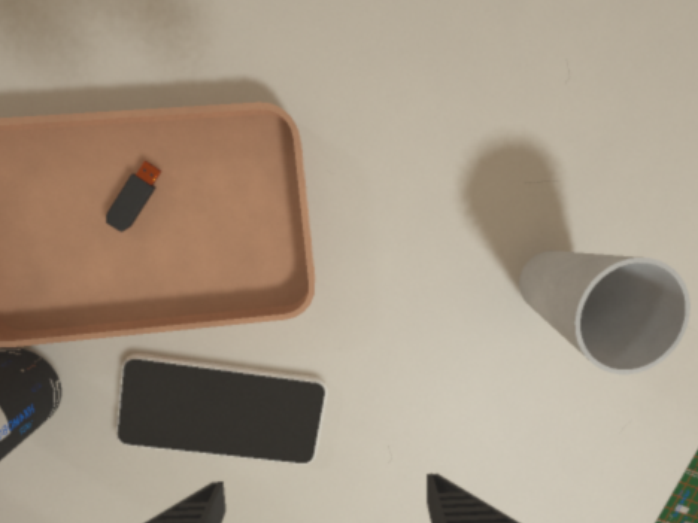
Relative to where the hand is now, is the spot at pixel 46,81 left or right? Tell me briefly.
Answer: Easy: left.
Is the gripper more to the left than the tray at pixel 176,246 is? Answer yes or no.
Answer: No
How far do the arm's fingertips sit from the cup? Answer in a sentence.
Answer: It's 27.5 cm.
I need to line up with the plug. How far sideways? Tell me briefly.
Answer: 14.2 cm to the left or so.
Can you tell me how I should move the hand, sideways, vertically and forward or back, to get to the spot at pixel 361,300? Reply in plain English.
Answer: 1.5 cm to the right, 0.0 cm up and 23.2 cm forward in the gripper frame.
